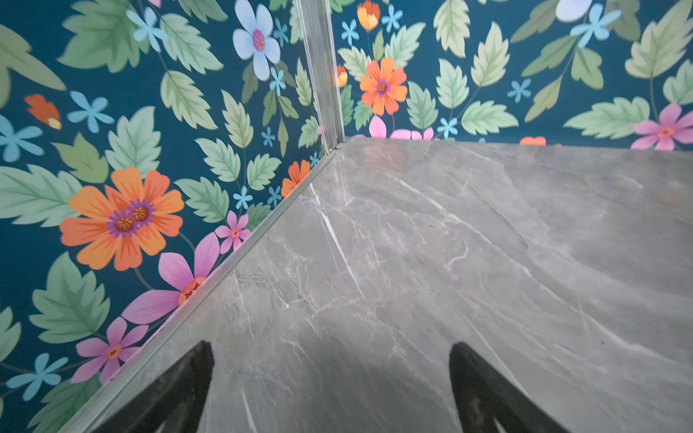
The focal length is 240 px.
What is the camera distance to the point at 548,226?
0.239 m

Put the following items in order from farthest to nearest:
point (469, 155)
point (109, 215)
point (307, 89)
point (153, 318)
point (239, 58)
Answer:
1. point (307, 89)
2. point (469, 155)
3. point (239, 58)
4. point (153, 318)
5. point (109, 215)

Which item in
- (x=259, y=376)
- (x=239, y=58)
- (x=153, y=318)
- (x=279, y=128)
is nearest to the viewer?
(x=259, y=376)

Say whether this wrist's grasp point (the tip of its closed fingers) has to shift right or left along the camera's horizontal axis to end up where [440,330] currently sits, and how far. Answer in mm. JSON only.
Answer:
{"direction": "right", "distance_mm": 83}

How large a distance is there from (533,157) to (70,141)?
20.25 inches

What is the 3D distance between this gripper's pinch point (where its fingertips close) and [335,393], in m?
0.096

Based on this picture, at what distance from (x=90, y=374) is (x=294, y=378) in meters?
0.224

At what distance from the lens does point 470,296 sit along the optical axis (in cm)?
20.1

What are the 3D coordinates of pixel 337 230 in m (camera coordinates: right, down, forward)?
(0.004, 0.014, 0.289)

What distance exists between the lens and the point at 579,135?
1.112ft

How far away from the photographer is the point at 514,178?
0.304 meters

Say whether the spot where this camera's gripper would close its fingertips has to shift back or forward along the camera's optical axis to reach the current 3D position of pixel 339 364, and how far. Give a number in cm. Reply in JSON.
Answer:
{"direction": "forward", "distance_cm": 8.6}

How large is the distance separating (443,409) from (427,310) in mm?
63

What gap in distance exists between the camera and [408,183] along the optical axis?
33.6 centimetres

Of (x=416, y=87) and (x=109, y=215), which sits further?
(x=416, y=87)

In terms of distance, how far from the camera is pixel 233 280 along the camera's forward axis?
0.856 ft

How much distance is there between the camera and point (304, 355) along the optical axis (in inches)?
7.49

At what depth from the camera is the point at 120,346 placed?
25.8 cm

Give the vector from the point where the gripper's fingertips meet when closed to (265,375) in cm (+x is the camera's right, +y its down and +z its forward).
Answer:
(-5.1, 6.1, 9.0)

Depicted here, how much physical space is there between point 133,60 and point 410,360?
1.160 ft

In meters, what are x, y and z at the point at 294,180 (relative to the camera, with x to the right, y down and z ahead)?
(-0.075, -0.068, 0.462)

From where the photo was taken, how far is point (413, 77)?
0.411m

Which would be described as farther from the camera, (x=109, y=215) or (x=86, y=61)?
(x=109, y=215)

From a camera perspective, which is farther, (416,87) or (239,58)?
(416,87)

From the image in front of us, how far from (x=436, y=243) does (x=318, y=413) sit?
17.5 centimetres

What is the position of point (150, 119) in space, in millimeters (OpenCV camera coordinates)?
(-194, -98, 257)

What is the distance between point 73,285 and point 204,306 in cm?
11.6
